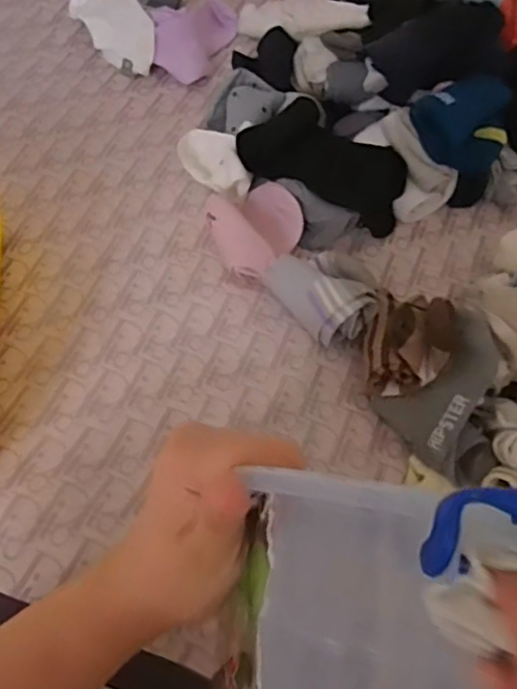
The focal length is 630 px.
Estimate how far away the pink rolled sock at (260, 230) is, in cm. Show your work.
Edge pixels: (208, 225), (304, 225)
Actual size ≈ 9.1 cm
Size in pixels = 304 − 208 = 96 px
Depth = focal length × actual size ÷ size in pixels = 630 × 9.1 ÷ 96 = 59.7 cm
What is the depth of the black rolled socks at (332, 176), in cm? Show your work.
Edge pixels: (235, 136), (395, 217)
Actual size ≈ 17.7 cm
Size in pixels = √((395 − 235)² + (217 − 136)²) = 179 px
Depth = focal length × actual size ÷ size in pixels = 630 × 17.7 ÷ 179 = 62.3 cm
